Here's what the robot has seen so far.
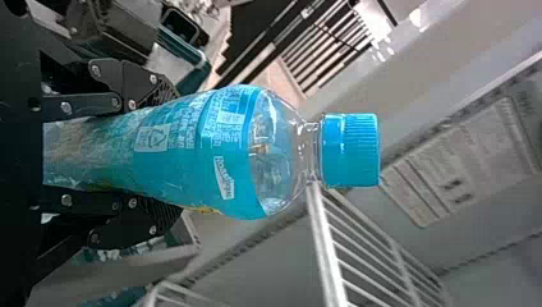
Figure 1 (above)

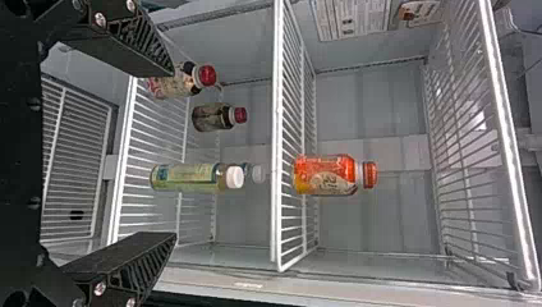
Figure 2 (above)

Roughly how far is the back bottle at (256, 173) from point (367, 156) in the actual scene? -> 28.4 centimeters
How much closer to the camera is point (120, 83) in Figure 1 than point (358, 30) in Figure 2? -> 44.8 centimeters
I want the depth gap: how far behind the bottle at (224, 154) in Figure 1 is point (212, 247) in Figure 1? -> 26.7 centimeters
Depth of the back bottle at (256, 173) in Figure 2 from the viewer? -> 62.4 centimeters
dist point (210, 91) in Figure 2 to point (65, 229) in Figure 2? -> 60.4 centimeters
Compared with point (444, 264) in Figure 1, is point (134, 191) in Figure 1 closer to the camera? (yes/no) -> Yes
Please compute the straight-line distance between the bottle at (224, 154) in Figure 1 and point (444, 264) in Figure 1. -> 46.0 centimeters
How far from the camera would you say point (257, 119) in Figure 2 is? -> 81.2 centimeters
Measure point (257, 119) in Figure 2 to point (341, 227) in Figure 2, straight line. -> 37.6 centimeters
